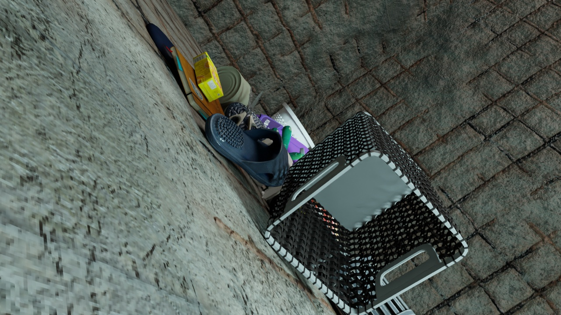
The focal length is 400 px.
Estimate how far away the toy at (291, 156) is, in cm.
109.0
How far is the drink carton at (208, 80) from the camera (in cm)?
96.7
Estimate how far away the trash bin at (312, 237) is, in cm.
100.2
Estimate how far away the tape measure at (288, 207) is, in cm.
92.3
